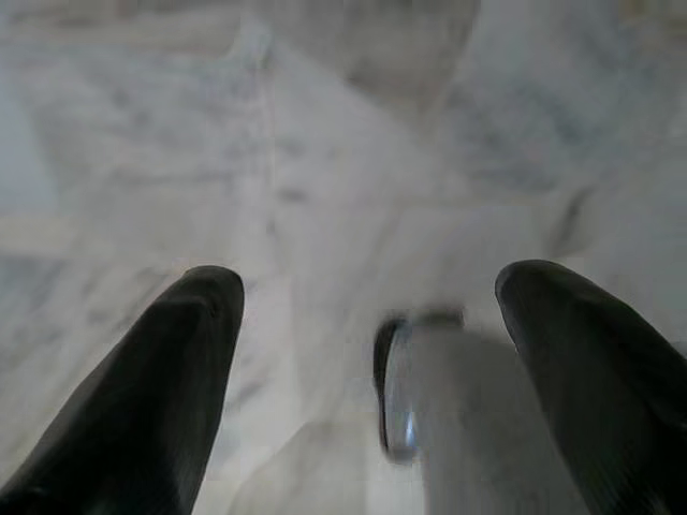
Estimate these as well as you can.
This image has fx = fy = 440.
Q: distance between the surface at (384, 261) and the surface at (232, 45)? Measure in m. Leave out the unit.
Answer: 0.382
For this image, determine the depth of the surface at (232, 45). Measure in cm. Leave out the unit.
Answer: 63.0
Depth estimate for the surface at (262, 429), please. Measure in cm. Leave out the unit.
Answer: 63.8
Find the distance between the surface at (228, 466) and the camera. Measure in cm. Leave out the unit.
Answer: 64.2
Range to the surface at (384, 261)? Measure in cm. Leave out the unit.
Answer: 62.0
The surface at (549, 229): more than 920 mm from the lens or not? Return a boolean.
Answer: false
